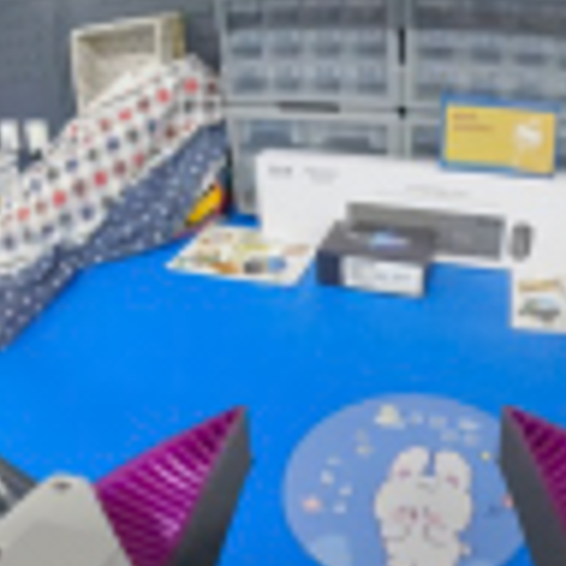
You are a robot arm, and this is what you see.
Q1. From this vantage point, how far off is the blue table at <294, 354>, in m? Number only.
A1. 0.579

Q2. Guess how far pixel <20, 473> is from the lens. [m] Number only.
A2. 0.451

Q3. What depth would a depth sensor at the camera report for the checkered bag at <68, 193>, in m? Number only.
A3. 0.739

